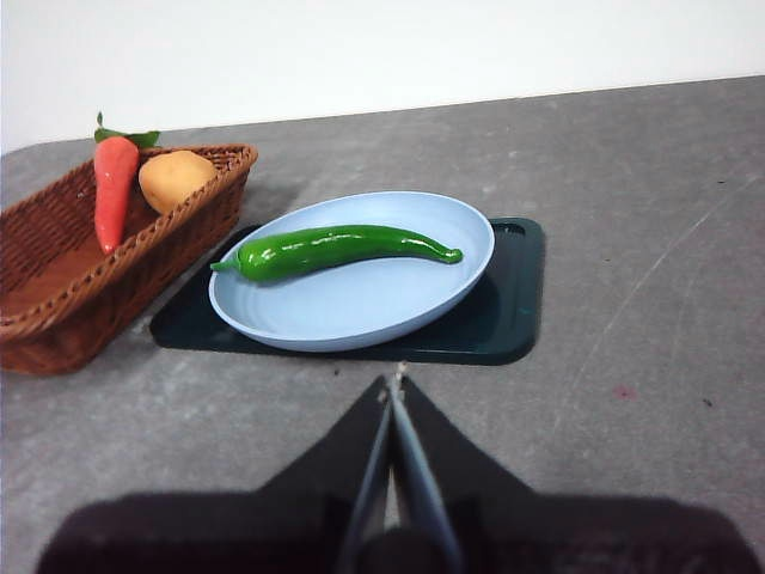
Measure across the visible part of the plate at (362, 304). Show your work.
Physical span ≈ 18.8 cm
Edge pixels: (213, 307), (492, 237)
Apparent span = √((492 - 213)² + (307 - 237)²) = 288 px
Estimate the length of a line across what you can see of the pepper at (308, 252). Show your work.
Physical span ≈ 15.5 cm
Edge pixels: (221, 261), (434, 240)
Apparent span = √((434 - 221)² + (261 - 240)²) = 214 px
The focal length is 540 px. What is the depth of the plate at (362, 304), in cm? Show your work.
Depth = focal length · physical span / apparent span = 540 · 18.8 / 288 = 35.2 cm
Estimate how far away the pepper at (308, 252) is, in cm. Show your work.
Depth = focal length · physical span / apparent span = 540 · 15.5 / 214 = 39.1 cm
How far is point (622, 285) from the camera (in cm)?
34.3
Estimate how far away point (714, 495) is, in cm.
22.0
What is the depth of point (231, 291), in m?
0.377
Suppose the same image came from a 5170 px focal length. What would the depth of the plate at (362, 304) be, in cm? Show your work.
Depth = focal length · physical span / apparent span = 5170 · 18.8 / 288 = 337.5 cm
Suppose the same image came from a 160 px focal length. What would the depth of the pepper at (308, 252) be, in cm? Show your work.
Depth = focal length · physical span / apparent span = 160 · 15.5 / 214 = 11.6 cm
